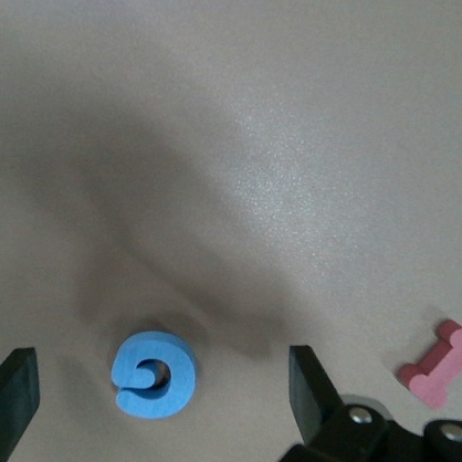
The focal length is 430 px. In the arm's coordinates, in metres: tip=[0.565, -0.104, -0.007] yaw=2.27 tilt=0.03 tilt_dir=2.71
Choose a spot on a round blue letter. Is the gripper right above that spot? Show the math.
Round blue letter: at (154, 375)
Spot straight below the gripper: (164, 354)
Error right in the image ≈ -0.003 m
Error up in the image ≈ -0.005 m
Image right, in the arm's axes = (cos(yaw), sin(yaw)) = (cos(2.27), sin(2.27)) = (-0.644, 0.765)
Image up, in the arm's axes = (-sin(yaw), cos(yaw)) = (-0.765, -0.644)
Move = error right × image right + error up × image up = -0.003 × (-0.644, 0.765) + (-0.005) × (-0.765, -0.644) = (0.006, 0.001) m
Target = tip + move = (0.565, -0.104) + (0.006, 0.001) = (0.571, -0.103) m
Length of the move = √(0.006² + 0.001²) = 0.006 m
Lined up (within 0.02 m)? 0.006 < 0.02, so yes
